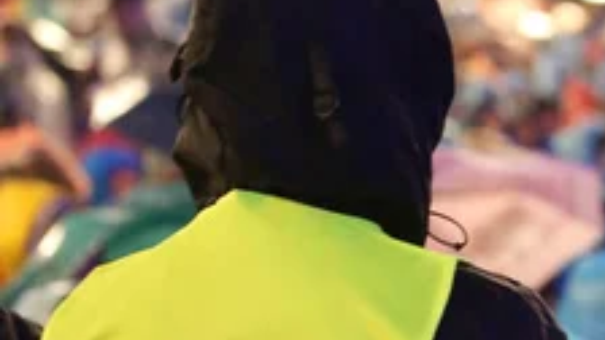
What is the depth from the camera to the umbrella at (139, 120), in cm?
531.1
